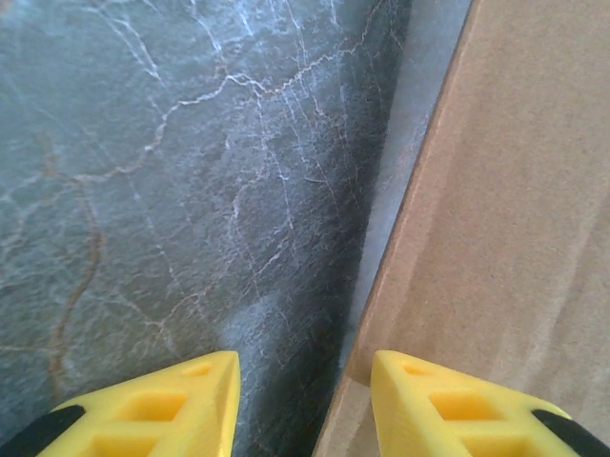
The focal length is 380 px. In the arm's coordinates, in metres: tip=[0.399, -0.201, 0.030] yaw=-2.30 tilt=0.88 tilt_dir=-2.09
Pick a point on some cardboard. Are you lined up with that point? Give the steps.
Cardboard: pixel (490, 290)
Where the gripper would land if it went straight down: (260, 344)
Offset right in the image ≈ 0.045 m
Offset up in the image ≈ 0.012 m
Image right, in the arm's axes = (cos(yaw), sin(yaw)) = (cos(-2.30), sin(-2.30)) = (-0.666, -0.746)
Image up, in the arm's axes = (-sin(yaw), cos(yaw)) = (0.746, -0.666)
Move = offset right × image right + offset up × image up = 0.045 × (-0.666, -0.746) + 0.012 × (0.746, -0.666) = (-0.021, -0.042) m
New position = tip + move = (0.399, -0.201) + (-0.021, -0.042) = (0.378, -0.243) m
Distance to move = √((-0.021)² + (-0.042)²) = 0.047 m
Lined up (within 0.02 m)? 0.047 ≥ 0.02, so no
